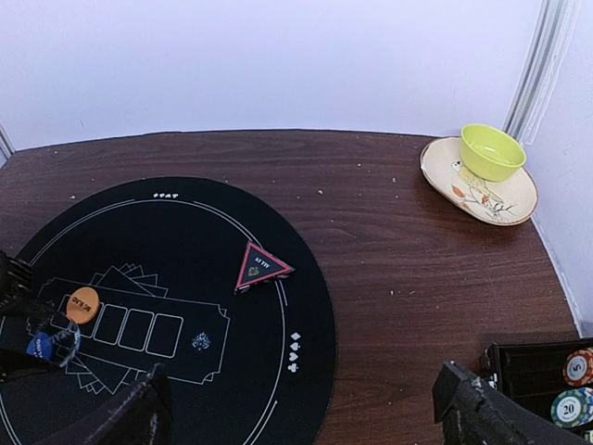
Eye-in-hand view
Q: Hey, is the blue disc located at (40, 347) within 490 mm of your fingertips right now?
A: yes
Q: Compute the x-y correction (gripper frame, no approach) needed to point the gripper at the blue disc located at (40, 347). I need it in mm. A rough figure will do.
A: left 292 and down 140
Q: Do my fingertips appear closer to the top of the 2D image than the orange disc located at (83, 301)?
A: no
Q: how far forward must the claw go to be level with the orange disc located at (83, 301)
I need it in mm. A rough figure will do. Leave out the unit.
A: 177
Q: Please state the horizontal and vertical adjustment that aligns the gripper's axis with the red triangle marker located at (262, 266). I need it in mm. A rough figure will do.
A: left 44 and down 93
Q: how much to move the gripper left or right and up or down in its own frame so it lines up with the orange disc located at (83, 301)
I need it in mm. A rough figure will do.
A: left 262 and down 124
